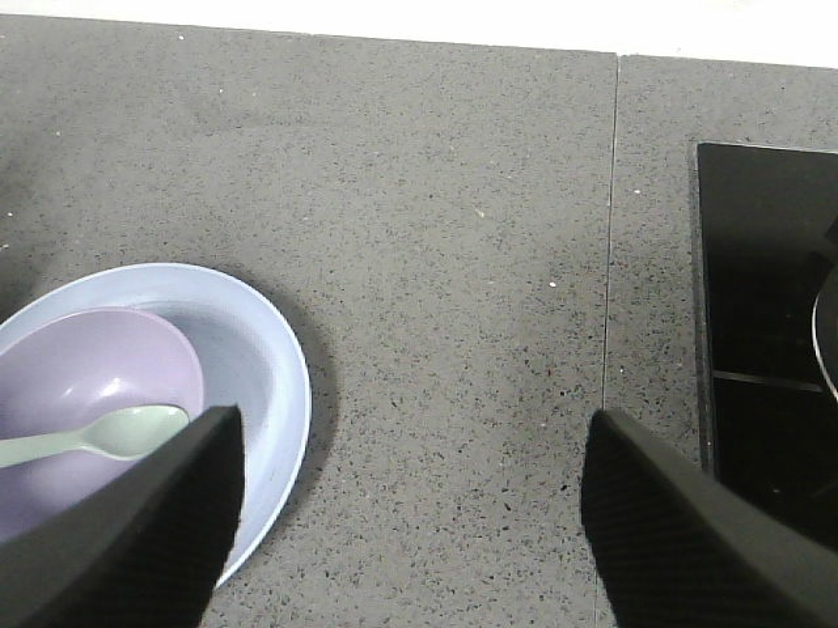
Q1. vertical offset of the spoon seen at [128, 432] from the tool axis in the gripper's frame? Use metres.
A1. You'd move 0.137 metres down.

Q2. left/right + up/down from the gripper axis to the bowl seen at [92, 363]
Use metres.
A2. You'd move 0.200 metres left and 0.112 metres down.

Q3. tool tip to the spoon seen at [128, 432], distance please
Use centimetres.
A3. It's 30.9 centimetres.

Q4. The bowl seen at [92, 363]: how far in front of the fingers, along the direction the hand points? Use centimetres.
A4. I'd say 26.3 centimetres.

